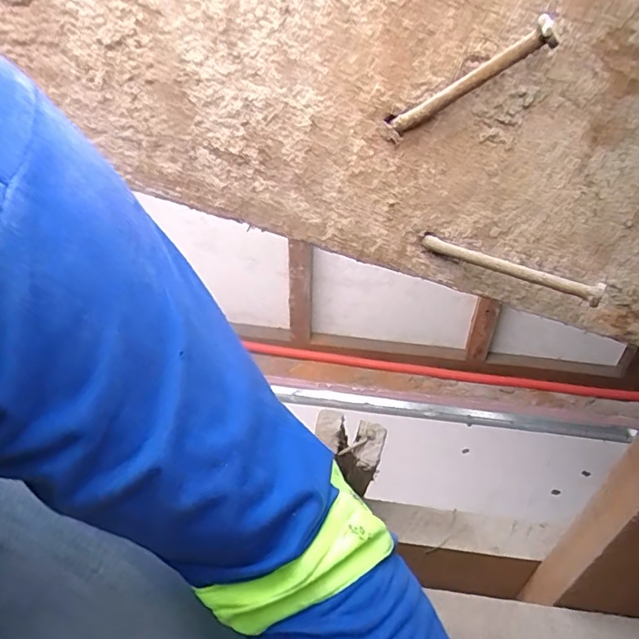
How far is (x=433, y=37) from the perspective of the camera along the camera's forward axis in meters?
0.18

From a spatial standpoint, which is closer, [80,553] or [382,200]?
[382,200]

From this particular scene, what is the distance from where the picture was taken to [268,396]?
0.795ft

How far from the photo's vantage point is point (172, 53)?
0.20 m

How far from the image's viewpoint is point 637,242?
0.21 metres

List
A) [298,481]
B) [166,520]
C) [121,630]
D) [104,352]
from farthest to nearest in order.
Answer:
[121,630], [298,481], [166,520], [104,352]

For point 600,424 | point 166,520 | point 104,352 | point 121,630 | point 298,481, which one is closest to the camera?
point 104,352

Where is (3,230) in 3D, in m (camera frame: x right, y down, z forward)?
(-0.077, -0.022, 0.134)

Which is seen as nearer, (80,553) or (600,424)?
(80,553)

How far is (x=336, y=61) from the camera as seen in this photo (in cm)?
18.8

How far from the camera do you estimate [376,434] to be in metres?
0.42

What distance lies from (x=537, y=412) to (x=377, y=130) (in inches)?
44.87

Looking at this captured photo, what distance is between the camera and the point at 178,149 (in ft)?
0.72

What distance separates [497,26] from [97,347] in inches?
6.38

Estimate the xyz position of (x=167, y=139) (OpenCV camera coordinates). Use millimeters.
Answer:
(-61, -72, 217)

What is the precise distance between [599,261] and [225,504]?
0.612 feet

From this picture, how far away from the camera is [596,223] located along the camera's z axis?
0.679 ft

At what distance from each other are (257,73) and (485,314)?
3.341 feet

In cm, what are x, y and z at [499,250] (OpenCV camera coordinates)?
(7.8, -3.0, 22.0)

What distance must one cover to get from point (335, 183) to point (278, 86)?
1.62 inches

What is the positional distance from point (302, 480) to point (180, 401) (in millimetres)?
78

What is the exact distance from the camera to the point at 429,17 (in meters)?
0.17

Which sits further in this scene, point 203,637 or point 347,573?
point 203,637
